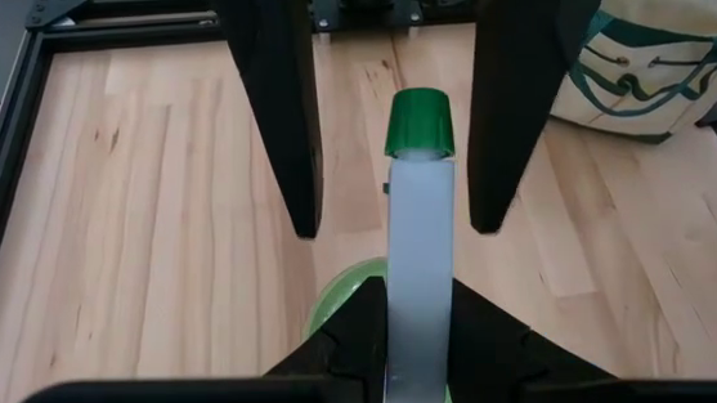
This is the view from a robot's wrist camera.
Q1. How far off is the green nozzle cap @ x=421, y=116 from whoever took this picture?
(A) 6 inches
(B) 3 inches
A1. (B) 3 inches

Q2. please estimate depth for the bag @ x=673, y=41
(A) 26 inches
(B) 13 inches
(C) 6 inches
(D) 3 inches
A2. (B) 13 inches

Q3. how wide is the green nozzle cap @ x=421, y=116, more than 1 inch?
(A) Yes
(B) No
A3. (B) No

